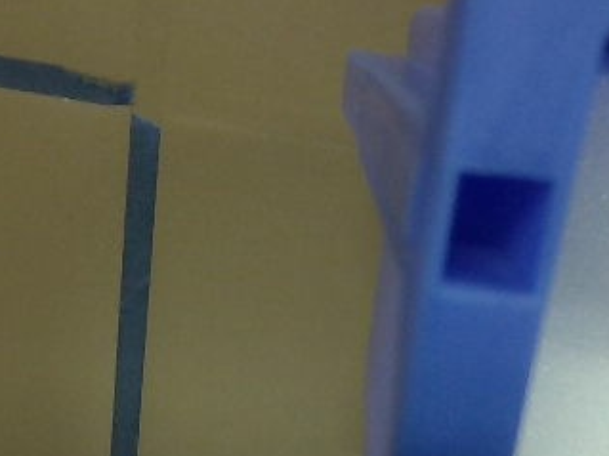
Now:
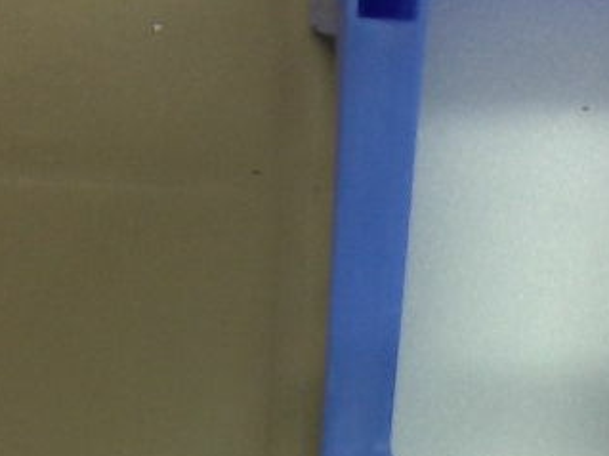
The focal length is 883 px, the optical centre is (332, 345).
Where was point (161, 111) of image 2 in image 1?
out of view
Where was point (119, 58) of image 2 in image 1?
out of view
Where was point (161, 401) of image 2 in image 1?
out of view
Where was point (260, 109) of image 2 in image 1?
out of view
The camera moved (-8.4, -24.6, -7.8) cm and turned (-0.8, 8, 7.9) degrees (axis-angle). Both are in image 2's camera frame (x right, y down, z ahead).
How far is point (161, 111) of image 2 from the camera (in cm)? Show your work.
Match in image 1: out of view, so can't triangulate
Estimated depth ≈ 23.9 cm
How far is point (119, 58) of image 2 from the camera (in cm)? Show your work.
Match in image 1: out of view, so can't triangulate
Estimated depth ≈ 23.4 cm
